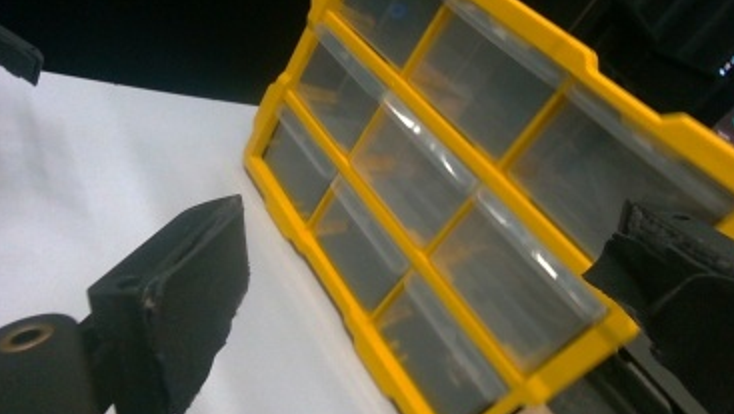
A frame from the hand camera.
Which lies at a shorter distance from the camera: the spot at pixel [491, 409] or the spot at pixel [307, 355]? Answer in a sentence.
Measured from the camera, the closer of the spot at pixel [491, 409] and the spot at pixel [307, 355] is the spot at pixel [491, 409].
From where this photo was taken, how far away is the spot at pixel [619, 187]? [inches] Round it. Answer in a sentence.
Measured from the camera, the spot at pixel [619, 187] is 10 inches away.
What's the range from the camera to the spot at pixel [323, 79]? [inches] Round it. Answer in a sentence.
The photo places the spot at pixel [323, 79] at a depth of 17 inches.
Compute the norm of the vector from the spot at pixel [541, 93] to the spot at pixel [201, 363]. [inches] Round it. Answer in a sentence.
The distance separating the spot at pixel [541, 93] and the spot at pixel [201, 363] is roughly 11 inches.
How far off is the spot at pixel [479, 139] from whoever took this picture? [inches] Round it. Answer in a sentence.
The camera is separated from the spot at pixel [479, 139] by 13 inches.
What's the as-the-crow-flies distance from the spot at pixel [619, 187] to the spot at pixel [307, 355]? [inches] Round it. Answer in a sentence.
The spot at pixel [307, 355] lies at a distance from the spot at pixel [619, 187] of about 11 inches.
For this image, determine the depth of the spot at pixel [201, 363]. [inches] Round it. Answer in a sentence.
Relative to the camera, the spot at pixel [201, 363] sits at a depth of 3 inches.
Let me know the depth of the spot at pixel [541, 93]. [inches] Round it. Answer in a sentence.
The spot at pixel [541, 93] lies at roughly 12 inches from the camera.
